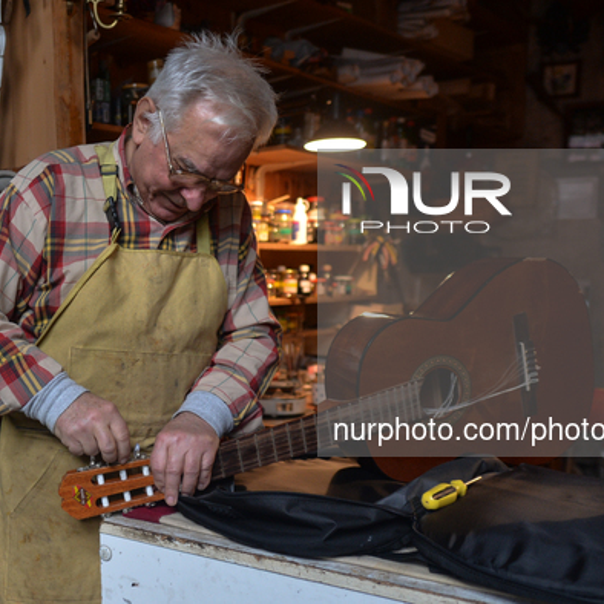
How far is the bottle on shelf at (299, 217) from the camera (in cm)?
306.4
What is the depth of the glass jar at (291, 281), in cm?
300.6
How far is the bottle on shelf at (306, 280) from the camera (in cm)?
306.3
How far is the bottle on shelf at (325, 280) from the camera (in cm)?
320.4
